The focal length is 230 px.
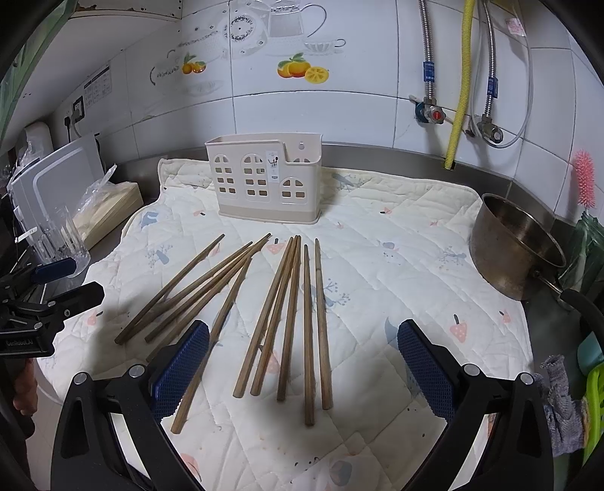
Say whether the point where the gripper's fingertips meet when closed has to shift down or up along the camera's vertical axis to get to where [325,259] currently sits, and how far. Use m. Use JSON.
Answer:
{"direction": "up", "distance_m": 0.033}

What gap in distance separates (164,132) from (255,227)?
15.15 inches

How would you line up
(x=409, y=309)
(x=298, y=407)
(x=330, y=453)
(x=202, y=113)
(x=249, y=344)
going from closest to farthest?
(x=330, y=453)
(x=298, y=407)
(x=249, y=344)
(x=409, y=309)
(x=202, y=113)

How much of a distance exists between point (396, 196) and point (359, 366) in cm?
34.5

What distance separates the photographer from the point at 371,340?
0.216 meters

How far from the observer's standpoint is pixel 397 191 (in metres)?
0.419

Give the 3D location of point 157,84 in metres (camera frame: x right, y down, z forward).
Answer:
(-0.350, -0.420, 0.366)

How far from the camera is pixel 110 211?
41.3 cm

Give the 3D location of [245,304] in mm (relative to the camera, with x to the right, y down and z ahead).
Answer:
(-64, 55, 258)

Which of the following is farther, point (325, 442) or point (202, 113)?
point (202, 113)

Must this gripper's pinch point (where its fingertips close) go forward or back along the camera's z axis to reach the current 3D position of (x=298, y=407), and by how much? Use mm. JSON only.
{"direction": "forward", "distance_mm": 37}

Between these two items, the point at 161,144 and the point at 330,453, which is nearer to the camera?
the point at 330,453

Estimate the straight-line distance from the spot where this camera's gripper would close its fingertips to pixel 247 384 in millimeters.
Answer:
106

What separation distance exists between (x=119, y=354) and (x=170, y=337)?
0.253ft

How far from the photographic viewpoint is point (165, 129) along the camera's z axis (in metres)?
0.448

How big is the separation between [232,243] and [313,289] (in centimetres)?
15.6

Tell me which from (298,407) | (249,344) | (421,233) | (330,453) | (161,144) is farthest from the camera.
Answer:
(161,144)

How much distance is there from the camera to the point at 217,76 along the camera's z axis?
0.357 meters

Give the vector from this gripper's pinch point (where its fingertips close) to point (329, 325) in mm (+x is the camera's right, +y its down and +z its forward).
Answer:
(28, 35, 105)

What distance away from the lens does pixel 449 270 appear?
29.0cm

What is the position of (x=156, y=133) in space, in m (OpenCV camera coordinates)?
(-0.375, -0.320, 0.456)

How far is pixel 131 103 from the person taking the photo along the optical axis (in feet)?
1.300

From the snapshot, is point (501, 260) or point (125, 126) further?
point (125, 126)

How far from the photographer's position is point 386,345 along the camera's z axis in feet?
0.691

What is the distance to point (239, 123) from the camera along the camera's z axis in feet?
1.403

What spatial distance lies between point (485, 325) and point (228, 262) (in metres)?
0.353

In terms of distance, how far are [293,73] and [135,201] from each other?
0.495 metres
